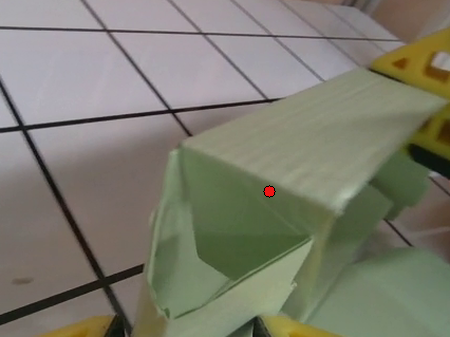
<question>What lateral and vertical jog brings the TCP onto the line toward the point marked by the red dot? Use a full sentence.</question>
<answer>The planar move that aligns the end effector with the point marked by the red dot is 0.6 in to the right and 1.3 in up.</answer>
